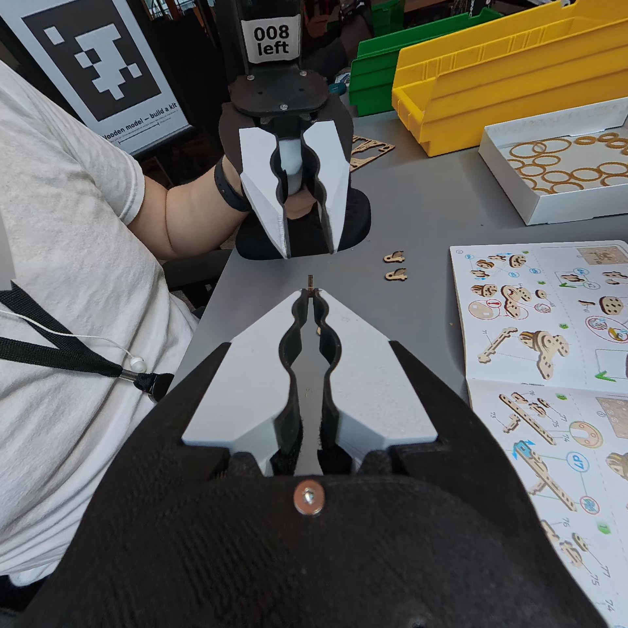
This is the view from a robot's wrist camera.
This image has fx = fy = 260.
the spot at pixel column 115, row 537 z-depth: 0.048 m
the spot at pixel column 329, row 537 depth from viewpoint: 0.045 m
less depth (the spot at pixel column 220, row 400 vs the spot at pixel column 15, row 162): the spot at pixel column 220, row 400
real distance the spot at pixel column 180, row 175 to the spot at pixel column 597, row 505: 2.626 m
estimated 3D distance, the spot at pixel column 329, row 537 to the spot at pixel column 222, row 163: 0.356 m
